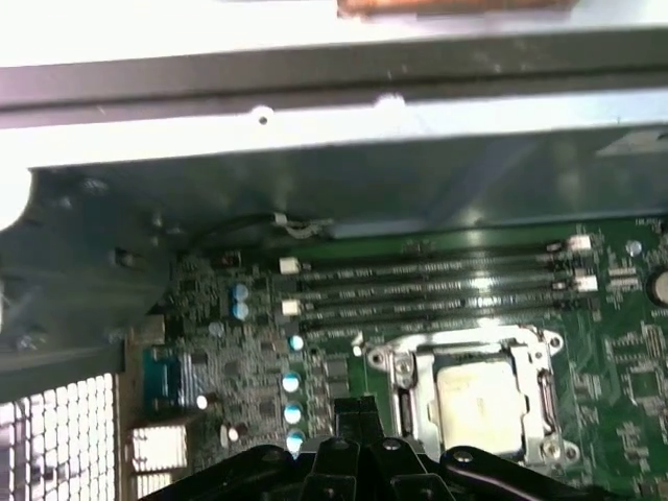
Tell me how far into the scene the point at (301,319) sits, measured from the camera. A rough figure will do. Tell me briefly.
The point at (301,319) is at a depth of 21 cm.
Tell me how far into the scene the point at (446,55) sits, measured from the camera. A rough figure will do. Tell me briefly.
The point at (446,55) is at a depth of 7 cm.
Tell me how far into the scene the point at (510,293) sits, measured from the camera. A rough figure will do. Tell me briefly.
The point at (510,293) is at a depth of 22 cm.
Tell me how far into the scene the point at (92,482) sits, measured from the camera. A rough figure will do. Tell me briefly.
The point at (92,482) is at a depth of 15 cm.
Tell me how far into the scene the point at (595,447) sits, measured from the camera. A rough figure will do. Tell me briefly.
The point at (595,447) is at a depth of 21 cm.
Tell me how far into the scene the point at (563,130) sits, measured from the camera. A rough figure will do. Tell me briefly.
The point at (563,130) is at a depth of 8 cm.
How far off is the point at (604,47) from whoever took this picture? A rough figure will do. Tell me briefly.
Along the camera's viewing axis, the point at (604,47) is 7 cm out.
